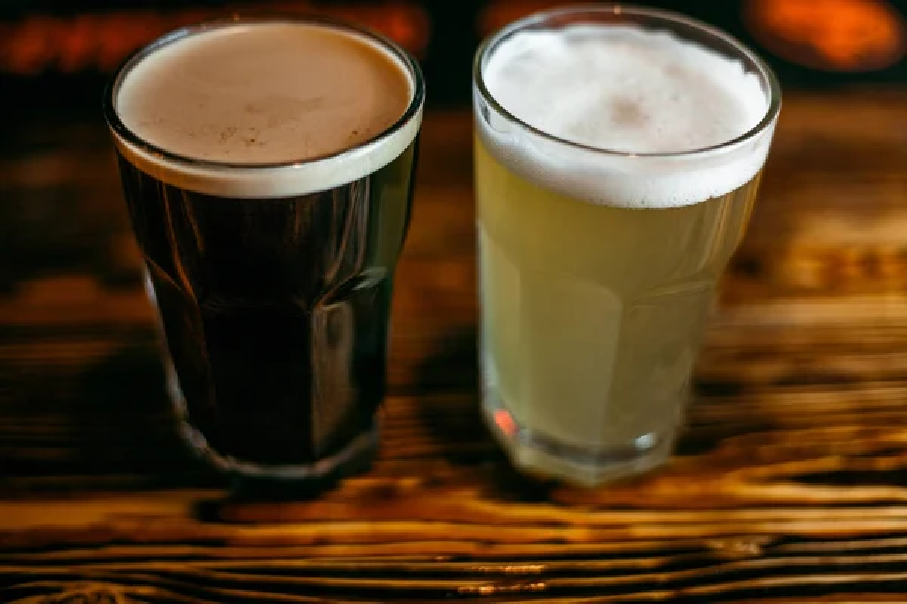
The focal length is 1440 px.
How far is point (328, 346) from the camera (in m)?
0.414
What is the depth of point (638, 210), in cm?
39.1
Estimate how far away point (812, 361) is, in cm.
48.8
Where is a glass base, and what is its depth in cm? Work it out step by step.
Pixel: (272, 473)
Edges: (179, 431), (366, 468)
Span in pixels = √((366 - 179)² + (468 - 431)²) = 191 px
Physical span ≈ 5.9 cm
Depth = focal length × physical span / span in pixels = 1440 × 5.9 / 191 = 44.5 cm
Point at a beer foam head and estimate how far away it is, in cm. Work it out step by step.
Pixel: (266, 109)
Edges: (115, 112), (411, 100)
Span in pixels = √((411 - 115)² + (112 - 100)²) = 296 px
Physical span ≈ 8.2 cm
Depth = focal length × physical span / span in pixels = 1440 × 8.2 / 296 = 39.9 cm
